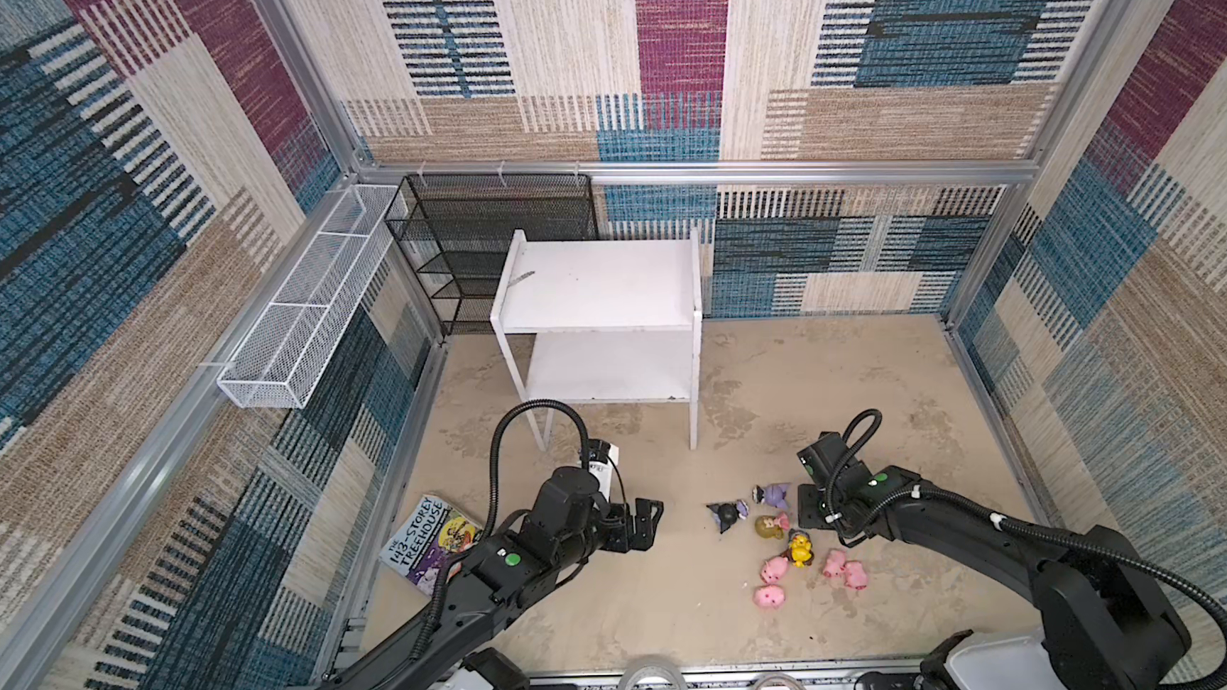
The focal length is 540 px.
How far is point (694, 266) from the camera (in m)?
0.812
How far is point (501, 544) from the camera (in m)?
0.583
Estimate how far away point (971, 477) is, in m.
0.986
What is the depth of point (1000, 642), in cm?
57.9
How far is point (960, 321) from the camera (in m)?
1.254
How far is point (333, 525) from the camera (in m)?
0.890
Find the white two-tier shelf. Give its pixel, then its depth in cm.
(637, 325), 76.5 cm
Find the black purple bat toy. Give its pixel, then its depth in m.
(726, 513), 0.917 m
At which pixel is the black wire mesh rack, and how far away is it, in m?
(456, 238), 1.097 m
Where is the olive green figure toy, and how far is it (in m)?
(766, 525), 0.894 m
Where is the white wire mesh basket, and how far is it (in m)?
(297, 329), 0.755 m
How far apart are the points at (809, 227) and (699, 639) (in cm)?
79.0
